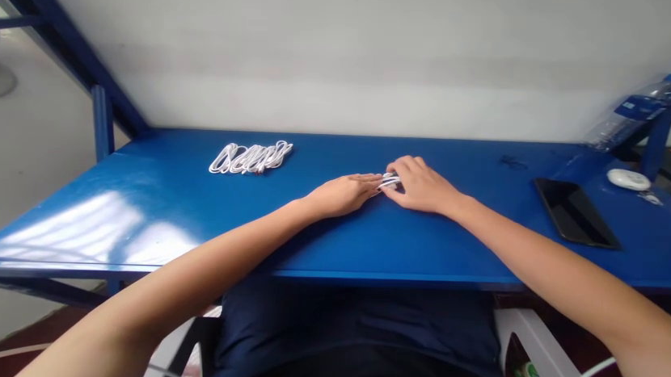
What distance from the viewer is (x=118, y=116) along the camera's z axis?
58.1 cm

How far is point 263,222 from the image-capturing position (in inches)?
14.30

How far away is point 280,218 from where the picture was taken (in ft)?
1.199

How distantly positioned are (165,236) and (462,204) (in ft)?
3.034

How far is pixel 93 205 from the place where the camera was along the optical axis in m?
0.656

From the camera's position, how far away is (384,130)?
1.798ft

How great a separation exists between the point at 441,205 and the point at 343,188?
0.502 feet

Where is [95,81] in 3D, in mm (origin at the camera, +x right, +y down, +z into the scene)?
(-481, -287, 514)

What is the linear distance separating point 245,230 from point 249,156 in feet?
0.803

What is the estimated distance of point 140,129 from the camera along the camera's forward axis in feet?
2.055

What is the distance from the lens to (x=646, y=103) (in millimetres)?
453

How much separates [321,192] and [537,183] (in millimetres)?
423

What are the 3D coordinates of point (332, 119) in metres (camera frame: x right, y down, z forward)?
(-0.006, -0.200, 0.540)

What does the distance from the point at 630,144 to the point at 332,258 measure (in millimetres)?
802

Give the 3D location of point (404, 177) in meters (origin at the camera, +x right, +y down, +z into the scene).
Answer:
(0.111, -0.024, 0.411)

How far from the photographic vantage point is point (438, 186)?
15.99 inches

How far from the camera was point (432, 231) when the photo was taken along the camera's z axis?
15.33 inches
